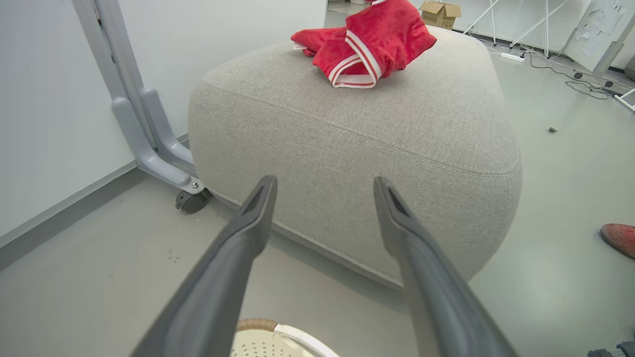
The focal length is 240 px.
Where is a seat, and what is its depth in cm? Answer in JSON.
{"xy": [344, 158], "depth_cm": 32.0}
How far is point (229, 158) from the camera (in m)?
0.411
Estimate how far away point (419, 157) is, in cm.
29.6
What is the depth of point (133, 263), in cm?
47.8
